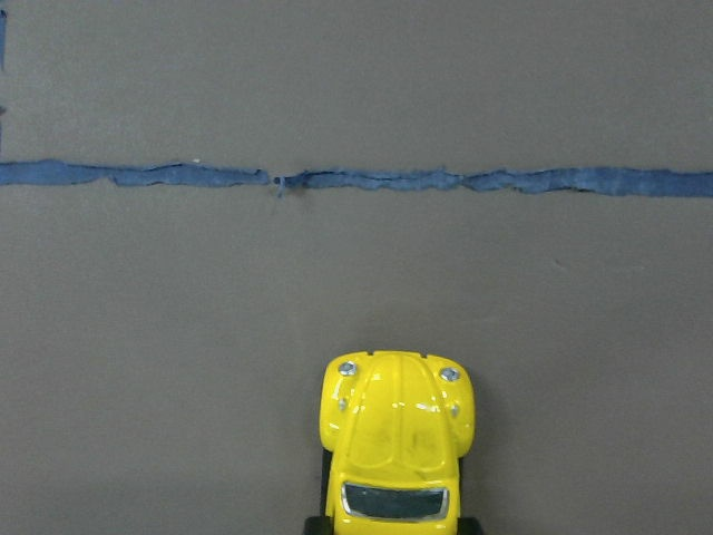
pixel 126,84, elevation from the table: 0.0cm
